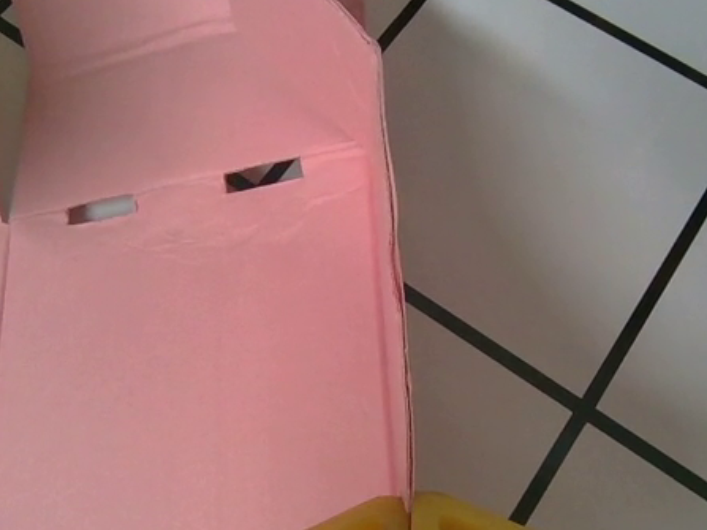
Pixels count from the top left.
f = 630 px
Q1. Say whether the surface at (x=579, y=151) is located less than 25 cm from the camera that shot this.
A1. yep

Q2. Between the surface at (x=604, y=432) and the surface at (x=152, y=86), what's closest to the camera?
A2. the surface at (x=604, y=432)

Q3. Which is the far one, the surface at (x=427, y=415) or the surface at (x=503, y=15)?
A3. The farther one is the surface at (x=503, y=15).

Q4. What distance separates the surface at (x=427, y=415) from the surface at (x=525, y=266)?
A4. Close to 4.6 cm.

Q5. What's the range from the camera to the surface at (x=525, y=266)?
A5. Approximately 15.9 cm.

